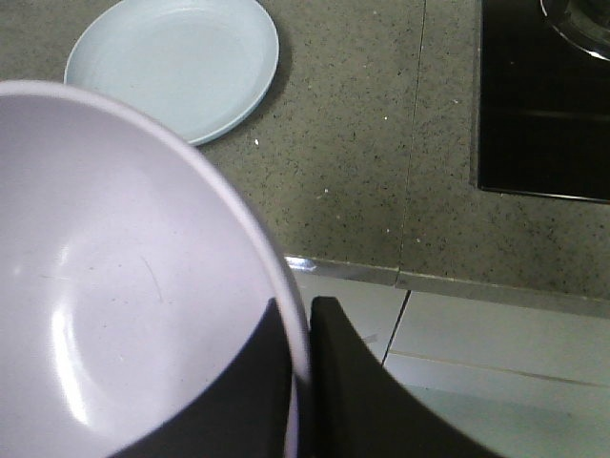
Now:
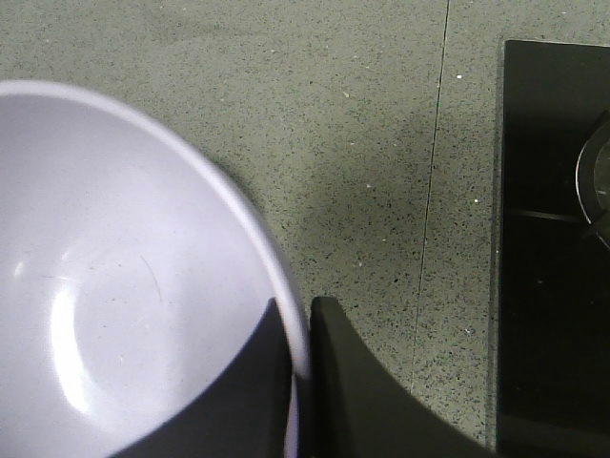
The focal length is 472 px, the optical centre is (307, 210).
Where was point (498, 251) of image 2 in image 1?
[479, 48]
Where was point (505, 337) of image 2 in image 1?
[485, 99]
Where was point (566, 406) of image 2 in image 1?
[531, 137]
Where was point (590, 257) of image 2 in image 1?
[551, 44]
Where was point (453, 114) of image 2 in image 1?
out of view
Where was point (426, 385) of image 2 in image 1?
[424, 135]
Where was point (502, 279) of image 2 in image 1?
[483, 63]
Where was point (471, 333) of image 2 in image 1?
[458, 101]
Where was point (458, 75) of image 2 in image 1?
out of view
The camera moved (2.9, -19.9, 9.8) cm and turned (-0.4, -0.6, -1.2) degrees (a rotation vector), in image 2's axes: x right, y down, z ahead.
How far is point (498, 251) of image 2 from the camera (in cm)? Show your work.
Match in image 1: (479, 48)
Lens distortion: small
Corrected for the turn = (479, 48) rotated by (0.4, 0.6, 1.2) degrees = (488, 47)
Shift in y = 47 − 251 = -204 px
Pixels from centre = 47 − 210 = -163 px
Depth = (focal length × move down − pixels from centre × move ahead) / shift = (472 × (-19.9) − (-163) × 9.8) / (-204) = (-9392.8 − (-1597.4)) / (-204) = -7795.4 / (-204) = 38.2 cm
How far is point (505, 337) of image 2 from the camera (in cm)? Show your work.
Match in image 1: (485, 99)
Lens distortion: small
Corrected for the turn = (485, 99) rotated by (0.4, 0.6, 1.2) degrees = (493, 99)
Shift in y = 99 − 337 = -238 px
Pixels from centre = 99 − 210 = -111 px
Depth = (focal length × move down − pixels from centre × move ahead) / shift = (472 × (-19.9) − (-111) × 9.8) / (-238) = (-9392.8 − (-1087.8)) / (-238) = -8305 / (-238) = 34.9 cm
